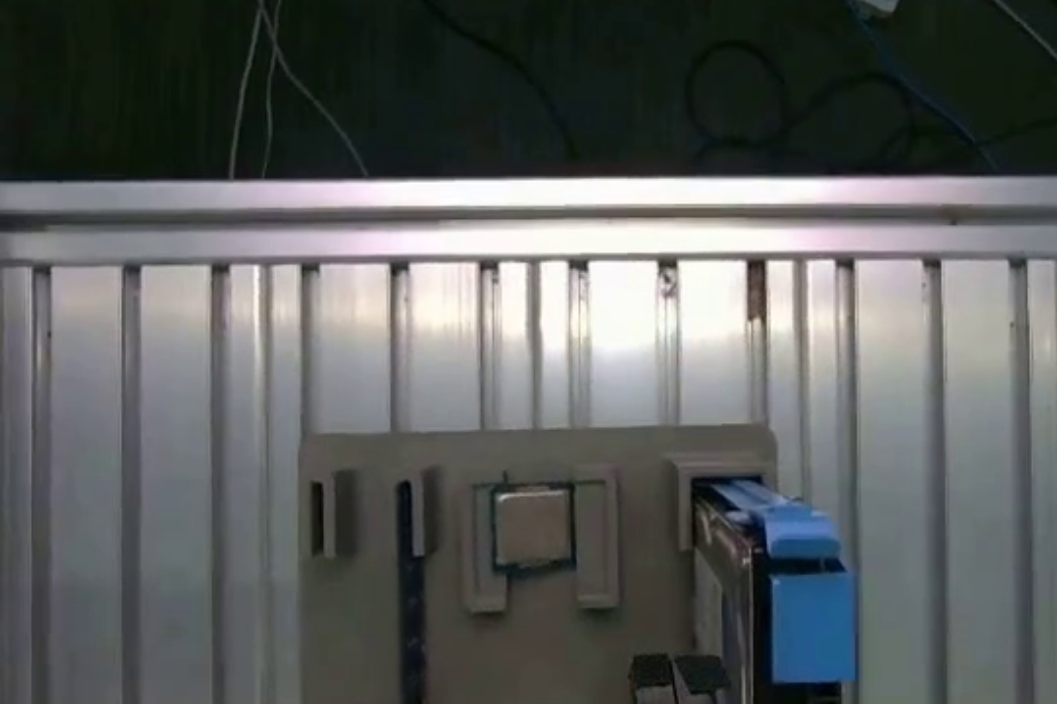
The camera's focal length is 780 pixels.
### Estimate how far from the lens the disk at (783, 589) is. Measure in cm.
18.7cm or so.

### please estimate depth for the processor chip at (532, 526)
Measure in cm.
Somewhere near 32.7cm.

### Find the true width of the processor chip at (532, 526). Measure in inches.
My estimate is 1.3in.

